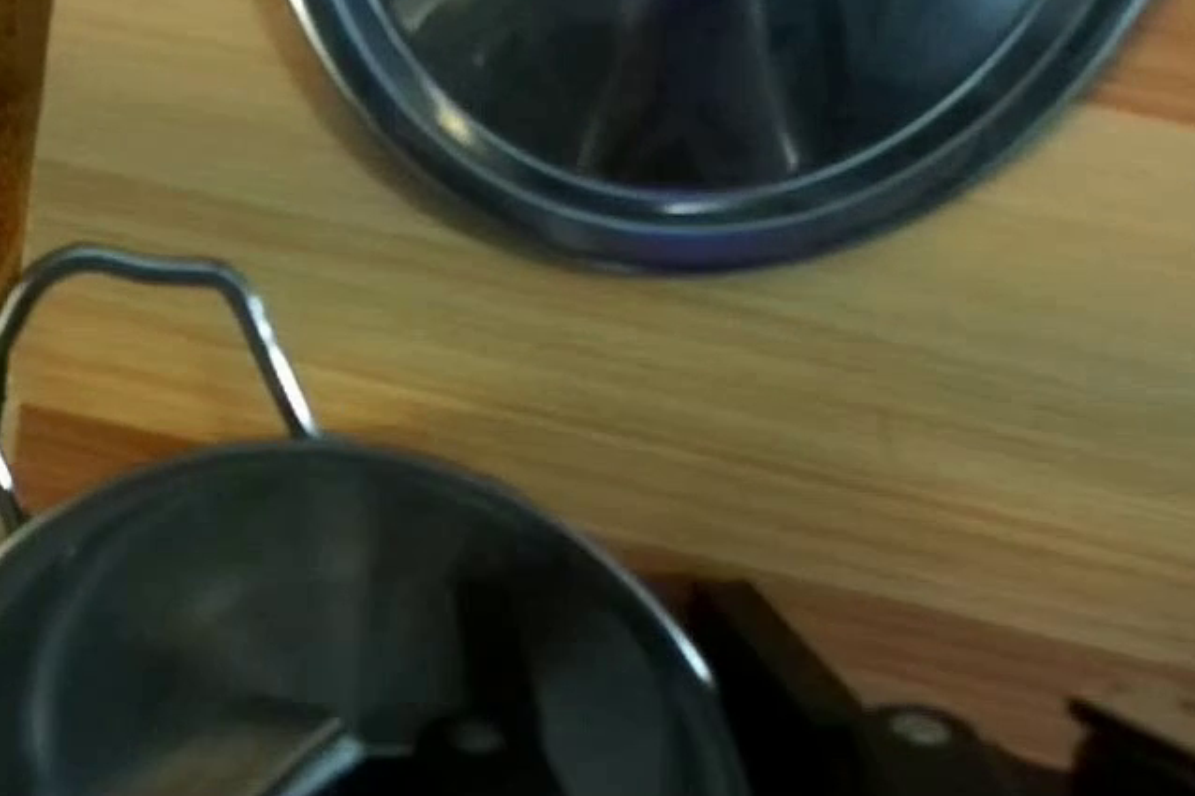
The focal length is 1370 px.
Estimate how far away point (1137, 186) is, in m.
0.147
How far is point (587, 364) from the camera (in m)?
0.160
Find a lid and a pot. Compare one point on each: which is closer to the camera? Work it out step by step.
Lid: at (701, 57), depth ≈ 14.9 cm
Pot: at (235, 581), depth ≈ 17.1 cm
Depths: 14.9 < 17.1
Closer: lid
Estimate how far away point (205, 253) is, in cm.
16.3
